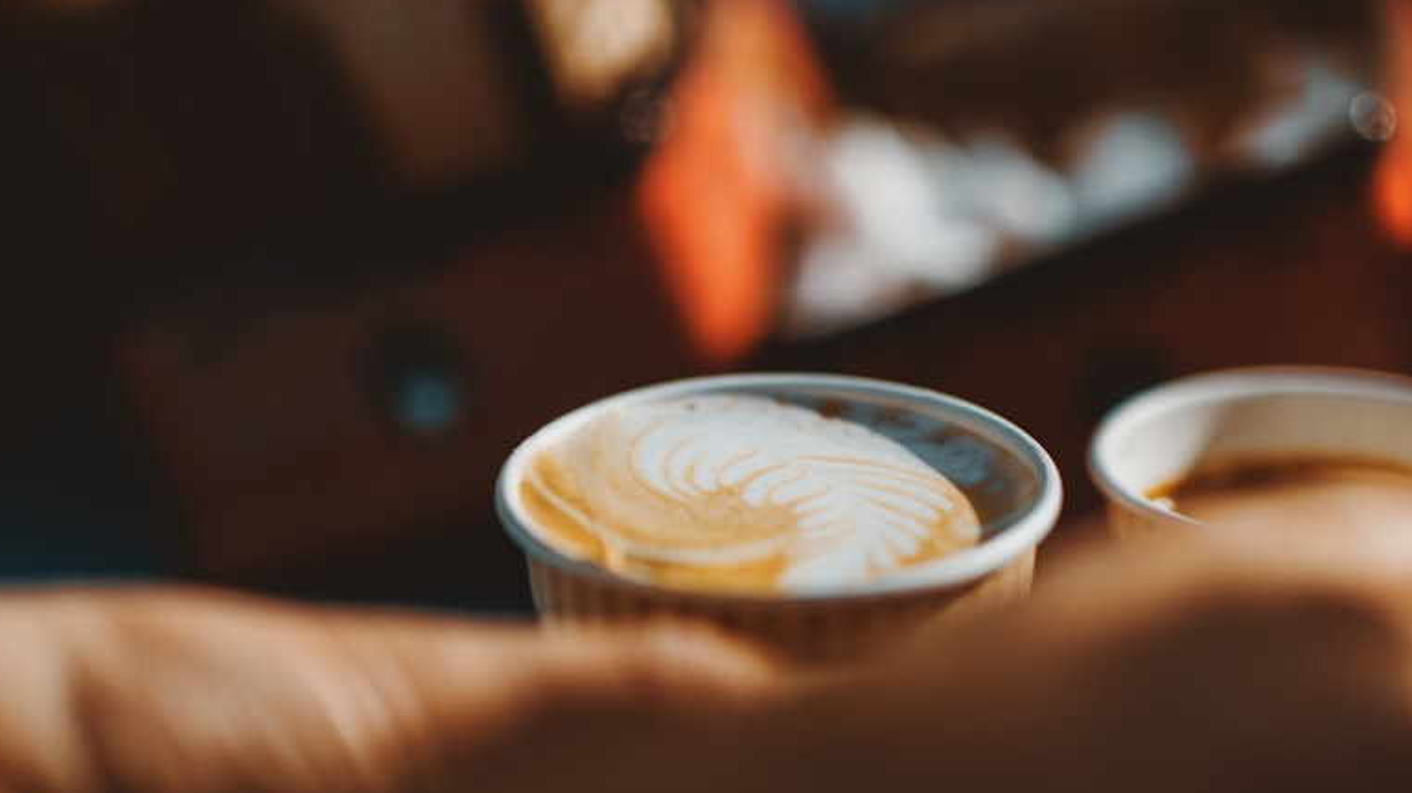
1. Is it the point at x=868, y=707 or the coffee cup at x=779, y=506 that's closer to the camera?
point at x=868, y=707
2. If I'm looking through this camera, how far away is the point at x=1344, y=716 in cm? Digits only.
25.6
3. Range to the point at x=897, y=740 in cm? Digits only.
25.7
